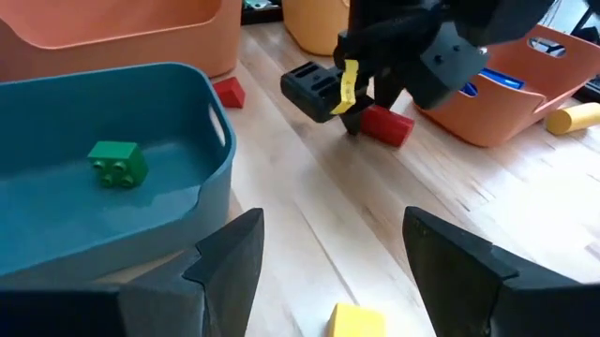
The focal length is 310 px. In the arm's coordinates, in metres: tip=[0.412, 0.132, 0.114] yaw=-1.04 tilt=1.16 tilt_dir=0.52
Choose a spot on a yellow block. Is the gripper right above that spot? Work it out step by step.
Yellow block: at (354, 321)
Where the gripper would land: (315, 335)
Offset right in the picture ≈ 0.021 m
Offset up in the picture ≈ -0.002 m
Picture right, in the arm's axes = (cos(yaw), sin(yaw)) = (cos(-1.04), sin(-1.04)) = (0.506, -0.862)
Picture up, in the arm's axes = (-sin(yaw), cos(yaw)) = (0.862, 0.506)
Move = offset right × picture right + offset up × picture up = 0.021 × (0.506, -0.862) + (-0.002) × (0.862, 0.506) = (0.009, -0.019) m
New position = tip + move = (0.412, 0.132) + (0.009, -0.019) = (0.421, 0.113) m
Distance to move = √(0.009² + (-0.019)²) = 0.021 m
Lined up (within 0.02 m)? 0.021 ≥ 0.02, so no
